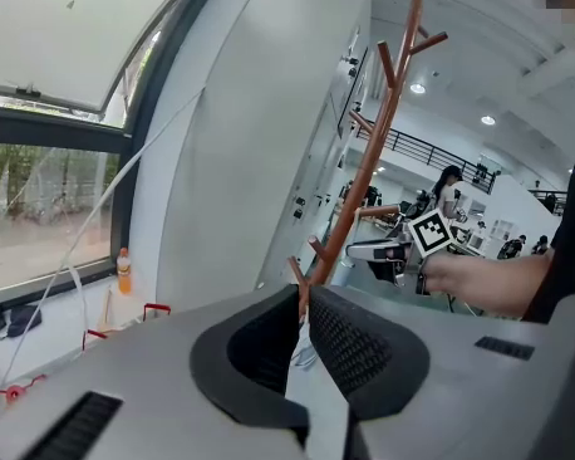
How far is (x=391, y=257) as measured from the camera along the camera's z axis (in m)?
0.315

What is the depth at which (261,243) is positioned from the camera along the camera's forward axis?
0.544 metres

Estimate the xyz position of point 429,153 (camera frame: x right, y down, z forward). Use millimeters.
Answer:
(4333, -2171, 4514)

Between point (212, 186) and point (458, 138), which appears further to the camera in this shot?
point (458, 138)

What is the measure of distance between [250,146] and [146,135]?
1.816ft

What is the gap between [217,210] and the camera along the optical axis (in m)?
0.575

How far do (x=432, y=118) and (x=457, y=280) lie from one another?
21.895 ft

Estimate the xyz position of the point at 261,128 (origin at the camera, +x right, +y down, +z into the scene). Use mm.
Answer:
(-75, -276, 472)

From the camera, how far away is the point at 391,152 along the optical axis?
16.182 ft

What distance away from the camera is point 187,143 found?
1.877 feet

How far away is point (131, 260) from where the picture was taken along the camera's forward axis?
0.846 metres

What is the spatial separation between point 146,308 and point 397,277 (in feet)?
3.017

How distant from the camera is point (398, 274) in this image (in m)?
0.329

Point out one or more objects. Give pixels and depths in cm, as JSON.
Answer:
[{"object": "stand", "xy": [364, 177], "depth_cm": 35.2}]

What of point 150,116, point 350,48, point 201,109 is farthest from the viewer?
point 150,116

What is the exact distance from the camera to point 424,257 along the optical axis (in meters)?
0.272

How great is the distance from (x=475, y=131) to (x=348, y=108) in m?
6.744

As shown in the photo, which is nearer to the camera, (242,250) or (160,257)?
(242,250)
